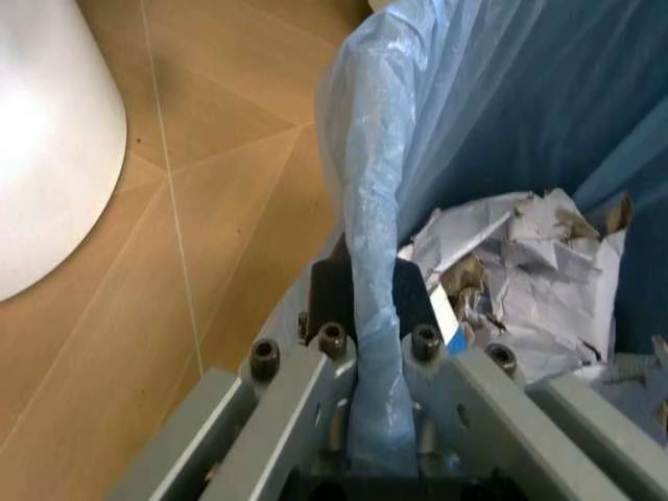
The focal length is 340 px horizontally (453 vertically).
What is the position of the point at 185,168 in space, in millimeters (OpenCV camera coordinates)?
(-211, -91, 487)

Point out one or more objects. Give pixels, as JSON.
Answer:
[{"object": "torn paper", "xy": [533, 272]}]

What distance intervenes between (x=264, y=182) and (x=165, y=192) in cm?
13.9

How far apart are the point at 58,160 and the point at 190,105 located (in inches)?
7.76

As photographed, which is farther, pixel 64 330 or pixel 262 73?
pixel 262 73

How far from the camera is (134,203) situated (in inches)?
18.31

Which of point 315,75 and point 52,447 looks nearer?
point 52,447

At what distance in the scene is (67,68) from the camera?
1.193 feet

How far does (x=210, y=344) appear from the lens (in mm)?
412

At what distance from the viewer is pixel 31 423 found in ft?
1.227

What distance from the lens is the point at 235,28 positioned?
57.9 centimetres

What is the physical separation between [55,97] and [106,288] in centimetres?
17.4

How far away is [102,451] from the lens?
37.0 cm

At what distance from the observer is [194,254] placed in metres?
0.447

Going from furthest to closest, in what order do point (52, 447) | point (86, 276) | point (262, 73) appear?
point (262, 73), point (86, 276), point (52, 447)

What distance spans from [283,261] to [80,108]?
0.889ft

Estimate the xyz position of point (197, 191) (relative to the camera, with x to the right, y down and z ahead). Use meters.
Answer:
(-0.189, -0.065, 0.477)

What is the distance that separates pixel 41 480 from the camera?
358mm
